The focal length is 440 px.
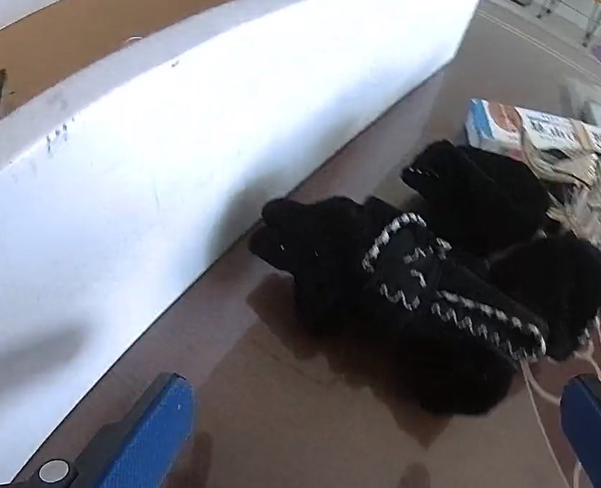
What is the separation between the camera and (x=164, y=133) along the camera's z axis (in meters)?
0.102

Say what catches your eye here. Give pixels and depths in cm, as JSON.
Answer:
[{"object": "tall white box wall", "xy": [135, 157], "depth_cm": 9.8}]

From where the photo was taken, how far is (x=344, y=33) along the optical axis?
0.147 m

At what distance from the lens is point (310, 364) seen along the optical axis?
0.510 feet

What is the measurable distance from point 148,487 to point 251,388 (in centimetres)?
6.5

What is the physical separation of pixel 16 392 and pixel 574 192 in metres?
0.231

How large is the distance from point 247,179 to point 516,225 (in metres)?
0.106

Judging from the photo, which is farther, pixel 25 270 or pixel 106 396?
pixel 106 396

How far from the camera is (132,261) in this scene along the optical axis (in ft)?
0.405

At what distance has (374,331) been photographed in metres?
0.166

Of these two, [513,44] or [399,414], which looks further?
[513,44]

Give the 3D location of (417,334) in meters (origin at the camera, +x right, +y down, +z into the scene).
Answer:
(0.037, 0.029, 0.134)

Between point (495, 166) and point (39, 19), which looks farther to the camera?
point (39, 19)

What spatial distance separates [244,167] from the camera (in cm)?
15.0

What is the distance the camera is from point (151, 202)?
4.53 inches

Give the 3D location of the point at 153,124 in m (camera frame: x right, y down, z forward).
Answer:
(-0.035, -0.028, 0.097)

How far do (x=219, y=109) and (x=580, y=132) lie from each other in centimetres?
22.5

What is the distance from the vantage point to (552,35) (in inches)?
16.12
